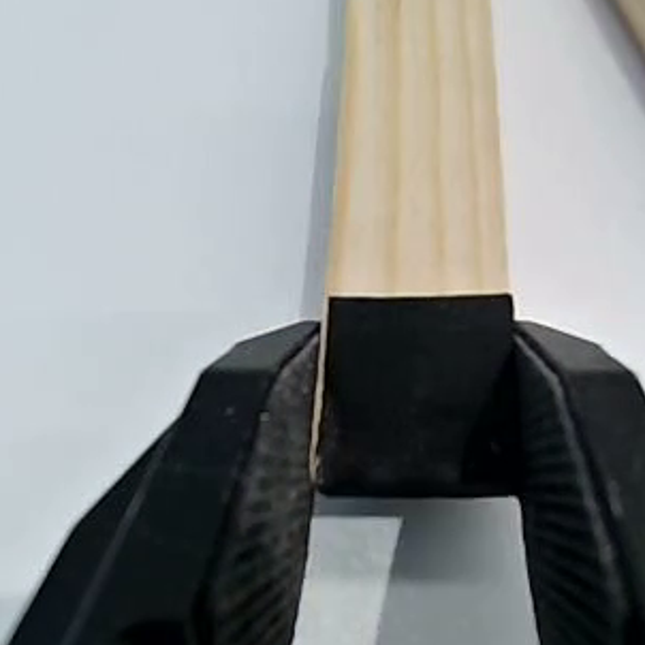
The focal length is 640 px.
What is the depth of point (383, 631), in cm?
9.4
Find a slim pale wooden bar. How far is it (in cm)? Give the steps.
Location: (419, 114)
Edges: (337, 157), (501, 161)
Size in pixels = sqrt((501 - 337)^2 + (161 - 157)^2) = 164 px
True size ≈ 2.8 cm
Distance from the camera = focal length * true size / size in pixels = 640 * 2.8 / 164 = 10.9 cm
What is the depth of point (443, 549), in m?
0.100
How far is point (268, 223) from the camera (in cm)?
12.9
